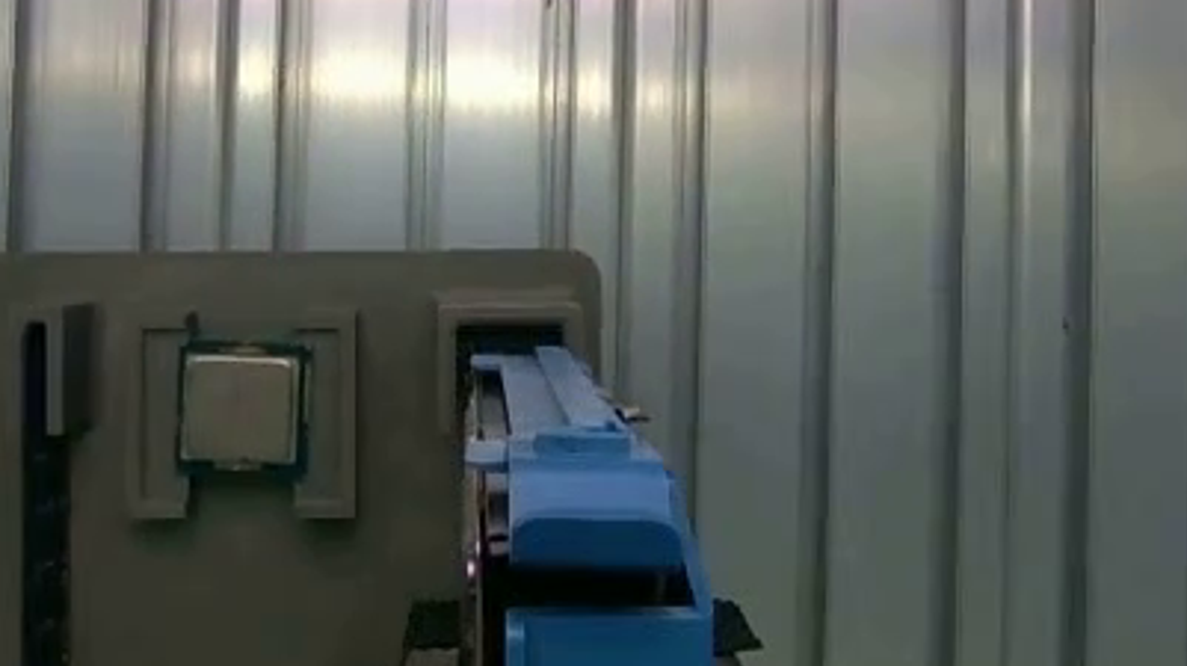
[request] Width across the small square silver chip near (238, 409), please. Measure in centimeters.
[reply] around 3 cm
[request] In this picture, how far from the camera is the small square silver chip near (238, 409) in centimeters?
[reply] around 33 cm
